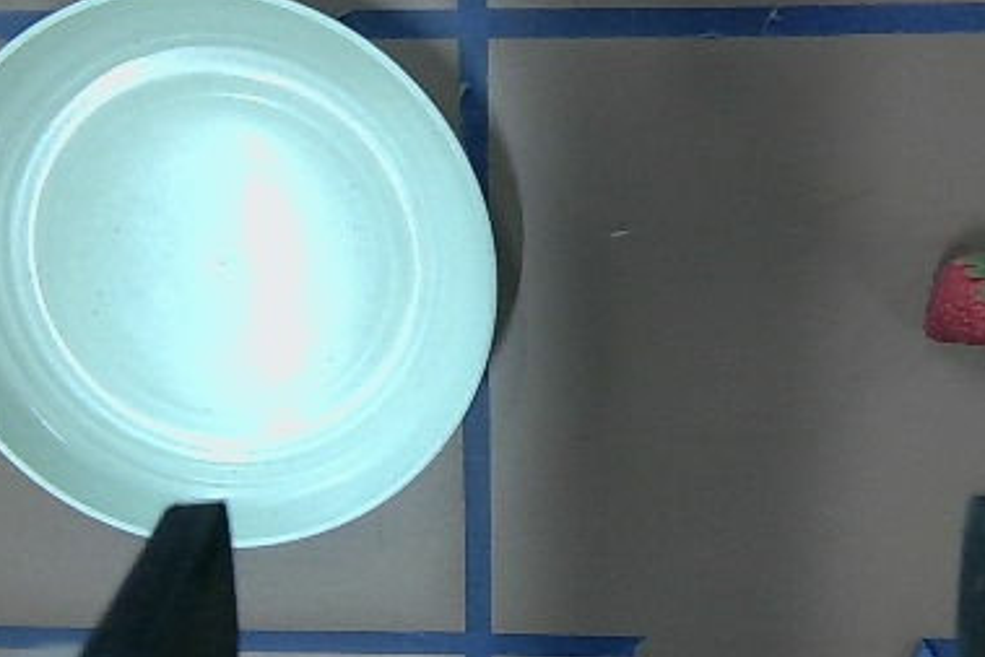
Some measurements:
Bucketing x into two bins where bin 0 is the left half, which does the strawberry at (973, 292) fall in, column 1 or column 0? column 1
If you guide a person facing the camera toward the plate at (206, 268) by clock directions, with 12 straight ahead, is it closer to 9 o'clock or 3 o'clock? 3 o'clock
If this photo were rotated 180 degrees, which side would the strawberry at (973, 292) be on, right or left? left
